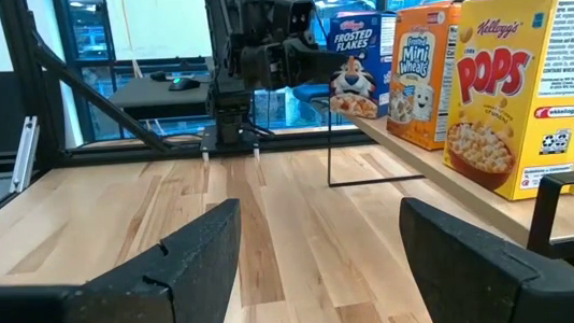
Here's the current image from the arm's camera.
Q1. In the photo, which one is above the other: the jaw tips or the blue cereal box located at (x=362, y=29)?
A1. the blue cereal box located at (x=362, y=29)

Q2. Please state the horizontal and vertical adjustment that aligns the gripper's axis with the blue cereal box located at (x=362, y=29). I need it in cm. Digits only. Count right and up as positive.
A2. 7.4, 4.7

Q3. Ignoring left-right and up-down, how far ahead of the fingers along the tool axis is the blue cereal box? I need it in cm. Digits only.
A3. 34.8

